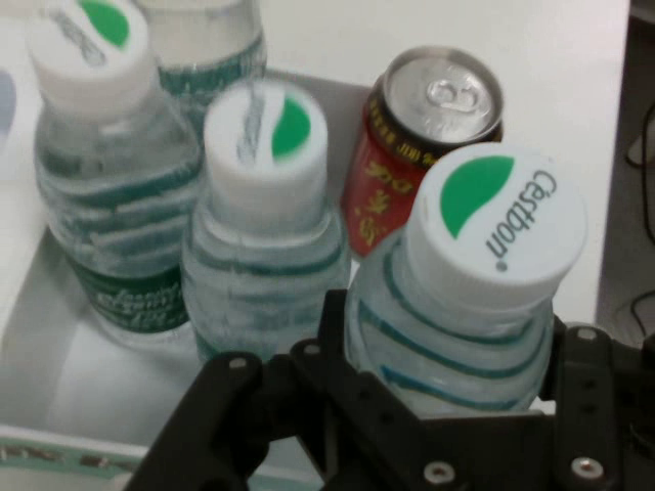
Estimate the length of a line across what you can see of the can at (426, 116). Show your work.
Physical size ≈ 9.0 cm
Opposite edges: (345, 189), (485, 66)
Apparent size = sqrt((485 - 345)^2 + (189 - 66)^2) = 186 px
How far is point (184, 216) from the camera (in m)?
0.22
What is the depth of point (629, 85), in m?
1.32
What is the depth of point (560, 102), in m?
0.43
